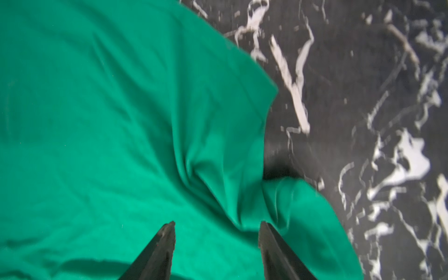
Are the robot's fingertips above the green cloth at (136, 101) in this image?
No.
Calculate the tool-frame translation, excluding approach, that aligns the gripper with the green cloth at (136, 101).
The in-plane displacement between the gripper axis and the green cloth at (136, 101) amounts to 85 mm left and 51 mm up.
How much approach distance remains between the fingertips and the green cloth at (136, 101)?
Along the tool axis, the green cloth at (136, 101) sits beyond the tool tip by 98 mm.
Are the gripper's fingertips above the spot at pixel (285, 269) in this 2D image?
Yes.
